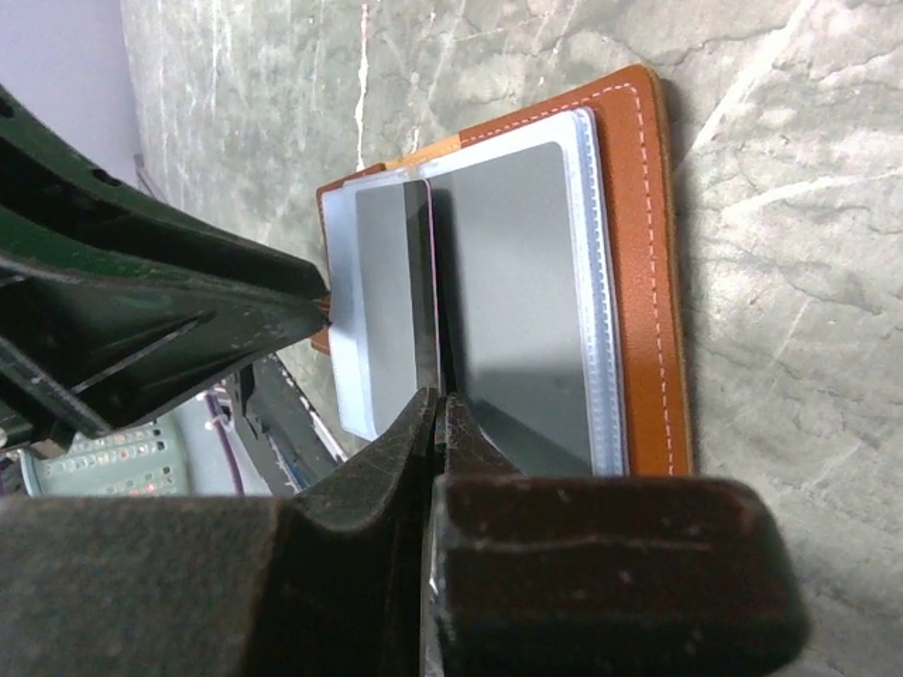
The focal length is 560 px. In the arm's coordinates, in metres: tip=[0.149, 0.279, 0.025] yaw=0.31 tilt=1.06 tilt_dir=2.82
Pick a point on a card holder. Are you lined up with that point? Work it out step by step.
Card holder: pixel (625, 99)
Going straight down, the gripper lands at: (466, 392)
Offset right in the image ~ 0.041 m
Offset up in the image ~ 0.073 m
Image right, in the arm's axes = (cos(yaw), sin(yaw)) = (cos(0.31), sin(0.31)) = (0.952, 0.305)
Image up, in the arm's axes = (-sin(yaw), cos(yaw)) = (-0.305, 0.952)
Move = offset right * image right + offset up * image up = 0.041 * (0.952, 0.305) + 0.073 * (-0.305, 0.952) = (0.017, 0.082) m
Target = tip + move = (0.149, 0.279) + (0.017, 0.082) = (0.166, 0.361) m
Distance to move = sqrt(0.017**2 + 0.082**2) = 0.084 m
Lined up (within 0.02 m)? 0.084 >= 0.02, so no
